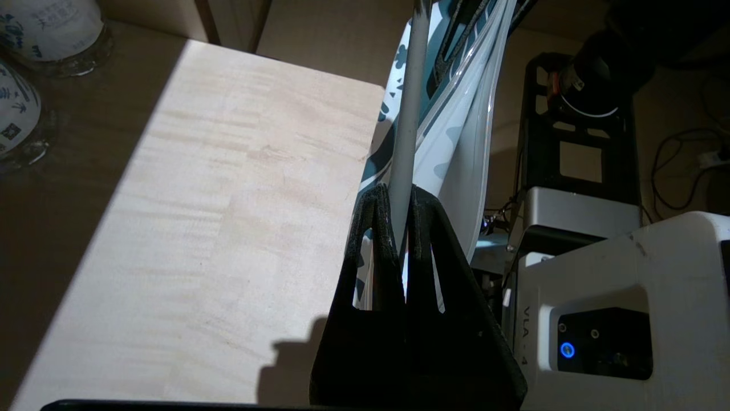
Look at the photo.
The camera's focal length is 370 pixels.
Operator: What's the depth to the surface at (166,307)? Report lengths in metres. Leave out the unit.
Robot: 0.237
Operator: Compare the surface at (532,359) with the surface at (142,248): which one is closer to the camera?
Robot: surface at (142,248)
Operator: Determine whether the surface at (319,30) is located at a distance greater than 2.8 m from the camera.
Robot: no
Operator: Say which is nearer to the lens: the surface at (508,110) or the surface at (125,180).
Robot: surface at (125,180)
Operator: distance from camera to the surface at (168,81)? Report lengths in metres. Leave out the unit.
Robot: 0.290
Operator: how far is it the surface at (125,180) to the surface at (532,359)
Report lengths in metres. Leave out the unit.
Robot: 0.394
